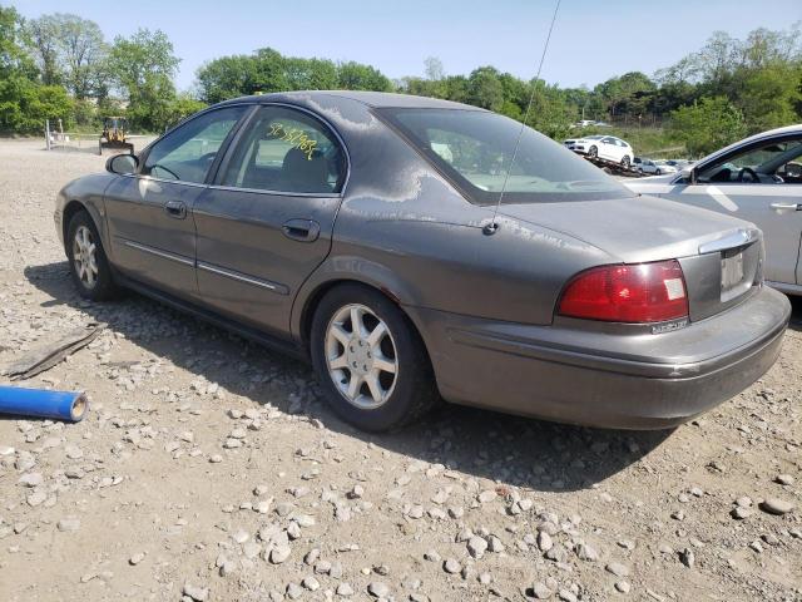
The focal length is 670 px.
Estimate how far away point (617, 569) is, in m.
2.225
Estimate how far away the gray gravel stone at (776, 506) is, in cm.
257.8
